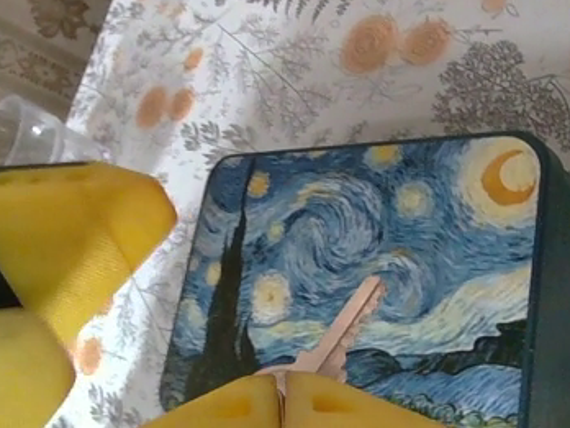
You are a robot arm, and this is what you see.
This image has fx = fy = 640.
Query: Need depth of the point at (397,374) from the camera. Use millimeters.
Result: around 228 mm
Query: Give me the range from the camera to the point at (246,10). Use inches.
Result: around 18.9 in
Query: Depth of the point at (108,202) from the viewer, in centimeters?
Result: around 17.4 cm
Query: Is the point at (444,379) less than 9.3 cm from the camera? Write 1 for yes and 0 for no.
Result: 0
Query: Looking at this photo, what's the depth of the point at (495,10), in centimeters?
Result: around 33.1 cm
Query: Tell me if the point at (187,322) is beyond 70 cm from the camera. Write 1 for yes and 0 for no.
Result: 0
